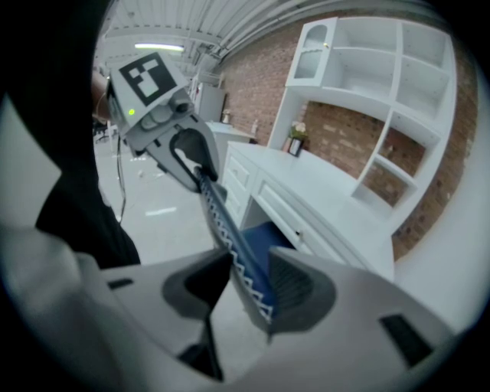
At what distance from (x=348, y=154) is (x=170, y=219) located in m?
1.610

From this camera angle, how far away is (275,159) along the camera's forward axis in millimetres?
666

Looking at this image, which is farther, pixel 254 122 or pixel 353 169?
pixel 254 122

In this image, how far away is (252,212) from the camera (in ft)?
2.290

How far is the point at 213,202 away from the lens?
13.8 centimetres

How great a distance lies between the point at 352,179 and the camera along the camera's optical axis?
0.603 meters

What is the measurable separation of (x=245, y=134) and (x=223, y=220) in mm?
1622

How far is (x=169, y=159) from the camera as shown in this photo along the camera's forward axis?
13.0cm

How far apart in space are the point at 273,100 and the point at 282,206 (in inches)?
55.74

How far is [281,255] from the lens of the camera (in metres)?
0.084

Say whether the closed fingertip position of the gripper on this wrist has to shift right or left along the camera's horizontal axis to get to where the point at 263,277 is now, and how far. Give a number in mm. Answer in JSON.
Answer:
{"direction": "right", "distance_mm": 22}

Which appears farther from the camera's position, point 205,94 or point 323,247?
point 205,94

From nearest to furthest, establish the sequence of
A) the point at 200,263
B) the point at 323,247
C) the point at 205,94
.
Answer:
the point at 200,263, the point at 323,247, the point at 205,94

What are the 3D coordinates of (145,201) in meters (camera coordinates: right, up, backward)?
(-1.141, -0.098, -1.027)

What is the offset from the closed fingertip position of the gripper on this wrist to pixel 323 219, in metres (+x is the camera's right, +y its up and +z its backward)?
(0.225, -0.025, -0.182)

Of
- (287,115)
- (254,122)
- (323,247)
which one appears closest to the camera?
(323,247)

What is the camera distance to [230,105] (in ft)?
6.734

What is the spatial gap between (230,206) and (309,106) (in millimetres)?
1129

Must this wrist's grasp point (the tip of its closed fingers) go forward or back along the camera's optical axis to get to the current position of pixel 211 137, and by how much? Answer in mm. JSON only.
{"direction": "forward", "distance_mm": 68}

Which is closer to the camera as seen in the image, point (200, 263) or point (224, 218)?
point (200, 263)

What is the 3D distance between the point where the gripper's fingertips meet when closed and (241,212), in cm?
61.9

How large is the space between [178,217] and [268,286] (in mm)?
1180

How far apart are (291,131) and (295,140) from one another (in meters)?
0.096

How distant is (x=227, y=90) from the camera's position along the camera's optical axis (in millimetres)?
2137

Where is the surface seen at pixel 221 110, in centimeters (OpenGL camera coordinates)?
(-62.0, 191.8, -232.0)

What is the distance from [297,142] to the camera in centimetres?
90.5

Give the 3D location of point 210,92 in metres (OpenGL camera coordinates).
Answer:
(-0.804, 2.166, -1.945)
